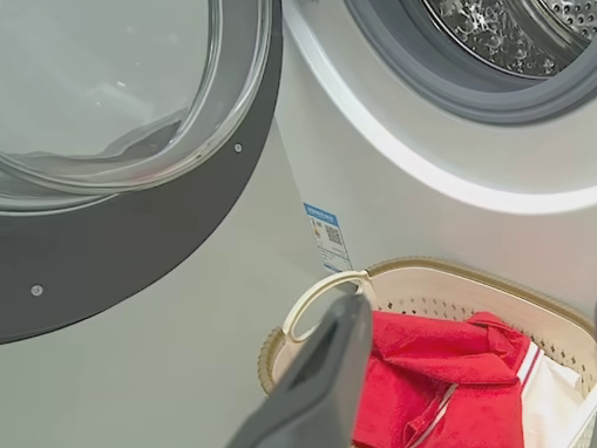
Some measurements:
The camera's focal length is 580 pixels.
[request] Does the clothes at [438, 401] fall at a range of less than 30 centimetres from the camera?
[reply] No.
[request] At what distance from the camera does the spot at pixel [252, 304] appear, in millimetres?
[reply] Estimated at 884 millimetres.
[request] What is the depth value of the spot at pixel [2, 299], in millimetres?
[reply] The camera is 425 millimetres from the spot at pixel [2, 299].
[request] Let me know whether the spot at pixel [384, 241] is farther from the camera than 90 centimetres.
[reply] No.
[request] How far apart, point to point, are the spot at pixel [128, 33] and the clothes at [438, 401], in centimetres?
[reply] Roughly 40.5 centimetres.
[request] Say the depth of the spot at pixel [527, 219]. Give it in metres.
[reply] It's 0.490 metres away.
